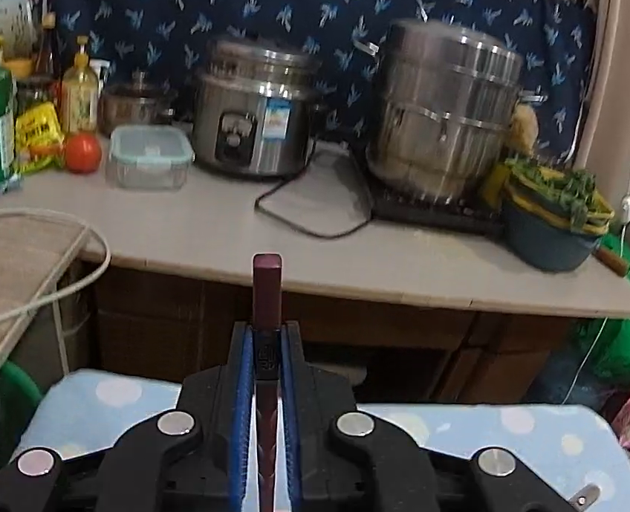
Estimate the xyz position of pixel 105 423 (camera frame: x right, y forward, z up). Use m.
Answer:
(-0.200, 0.394, -0.170)

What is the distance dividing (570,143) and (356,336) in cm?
77.7

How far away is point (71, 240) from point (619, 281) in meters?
1.03

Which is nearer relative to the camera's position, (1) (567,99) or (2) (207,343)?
(2) (207,343)

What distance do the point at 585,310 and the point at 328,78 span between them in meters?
0.79

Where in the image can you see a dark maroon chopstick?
(267, 299)

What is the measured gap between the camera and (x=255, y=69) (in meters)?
0.78

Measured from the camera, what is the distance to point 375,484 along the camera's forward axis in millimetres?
66

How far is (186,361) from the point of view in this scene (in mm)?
841

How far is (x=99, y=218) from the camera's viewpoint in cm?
64.5

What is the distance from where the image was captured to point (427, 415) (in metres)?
0.49

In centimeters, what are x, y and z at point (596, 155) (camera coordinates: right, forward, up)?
(76.8, 104.1, 24.7)

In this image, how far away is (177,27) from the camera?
97.3 cm

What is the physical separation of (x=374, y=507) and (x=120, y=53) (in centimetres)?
119.8

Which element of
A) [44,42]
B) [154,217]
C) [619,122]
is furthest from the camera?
[619,122]

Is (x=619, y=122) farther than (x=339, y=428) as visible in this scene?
Yes

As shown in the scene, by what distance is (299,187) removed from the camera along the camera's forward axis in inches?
35.60

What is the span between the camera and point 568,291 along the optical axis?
2.469ft
